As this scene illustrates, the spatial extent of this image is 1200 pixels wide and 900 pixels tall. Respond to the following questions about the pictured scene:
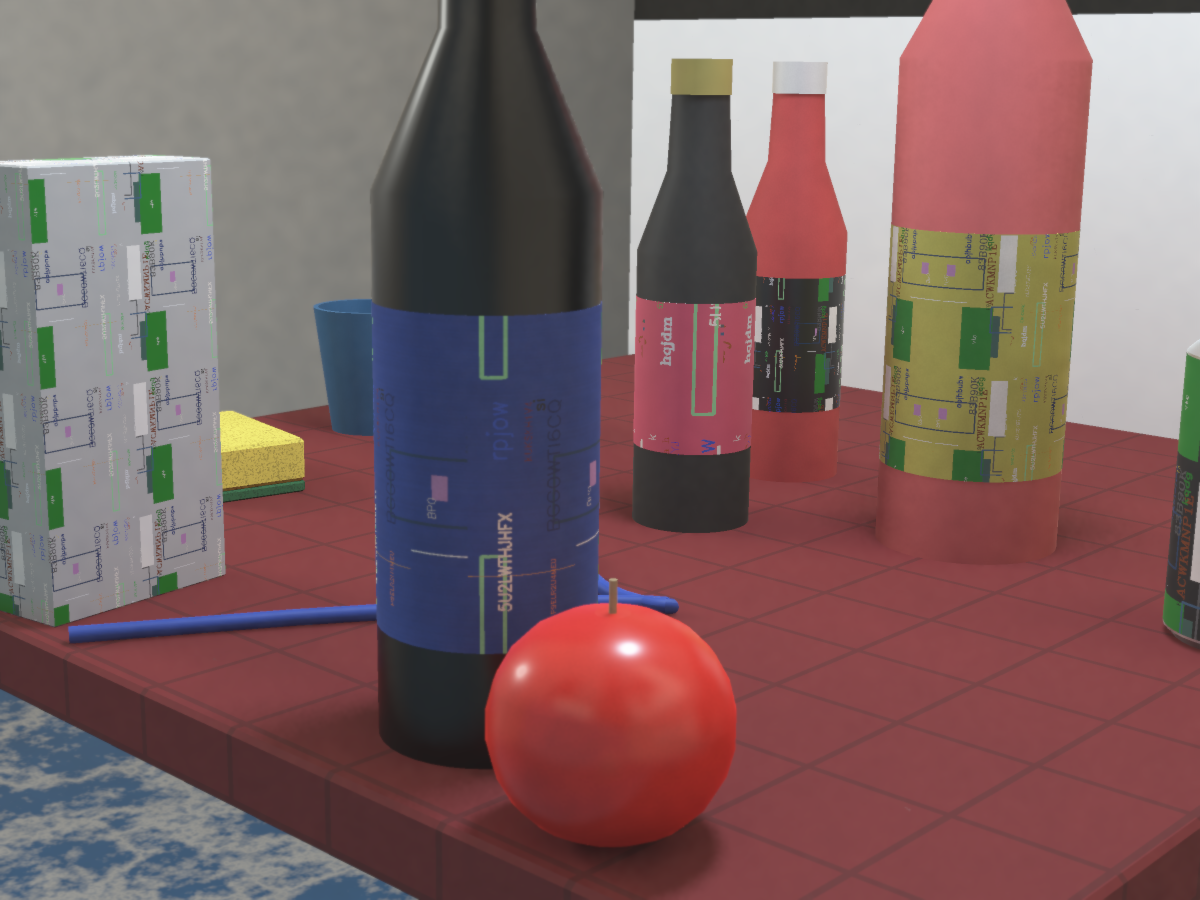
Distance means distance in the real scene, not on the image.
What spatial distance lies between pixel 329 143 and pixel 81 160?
3.357m

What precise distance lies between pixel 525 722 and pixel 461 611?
0.249 feet

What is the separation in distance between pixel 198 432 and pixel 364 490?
19.1 cm

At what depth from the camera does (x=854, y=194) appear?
47.93 inches

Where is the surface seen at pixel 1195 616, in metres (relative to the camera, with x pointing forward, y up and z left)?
(0.676, -0.067, -0.238)

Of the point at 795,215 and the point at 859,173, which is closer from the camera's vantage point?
the point at 795,215

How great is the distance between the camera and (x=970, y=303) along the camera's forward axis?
0.771m

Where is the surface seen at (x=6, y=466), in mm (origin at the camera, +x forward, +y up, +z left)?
(687, -7, 242)

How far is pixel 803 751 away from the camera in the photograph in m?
0.573

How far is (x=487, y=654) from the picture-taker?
21.50 inches

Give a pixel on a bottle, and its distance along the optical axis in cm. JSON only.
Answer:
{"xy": [797, 288], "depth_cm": 92.7}

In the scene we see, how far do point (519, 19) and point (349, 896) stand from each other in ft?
6.812

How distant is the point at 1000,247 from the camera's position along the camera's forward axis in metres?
0.763

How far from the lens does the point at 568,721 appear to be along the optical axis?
1.538 ft

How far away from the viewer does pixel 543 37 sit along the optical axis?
14.541 feet

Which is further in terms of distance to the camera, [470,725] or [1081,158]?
[1081,158]

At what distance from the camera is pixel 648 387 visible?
0.838m

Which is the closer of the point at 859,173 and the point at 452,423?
the point at 452,423
